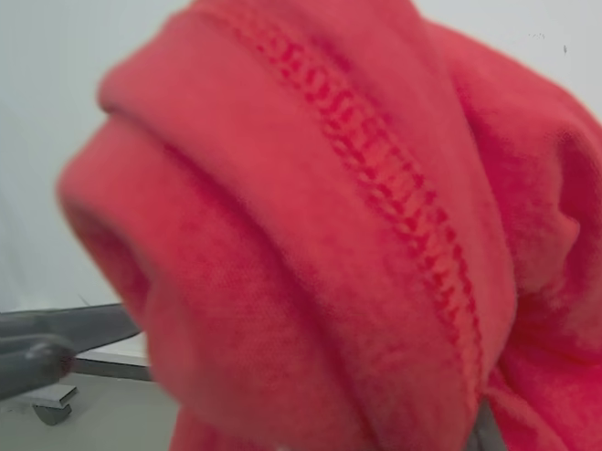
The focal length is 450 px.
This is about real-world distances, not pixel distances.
How far are point (28,153) and point (58,122) from each other?
Answer: about 10.2 centimetres
How far are point (58,49) and point (52,445) from each other?
Answer: about 67.8 centimetres
How far are point (104,367) and point (23,35) from each other?
Answer: about 64.0 centimetres
What's the distance from my viewpoint to point (58,49)?
Answer: about 82.0 centimetres
Give me the depth of point (58,122).
Answer: about 87.1 centimetres
How much distance separates the camera from point (23,35)?
Answer: about 84.1 centimetres
At what distance from the camera does point (104,367) appear?
Answer: about 103.6 centimetres
How far back from the lens is point (43,110)?
Answer: about 87.5 centimetres
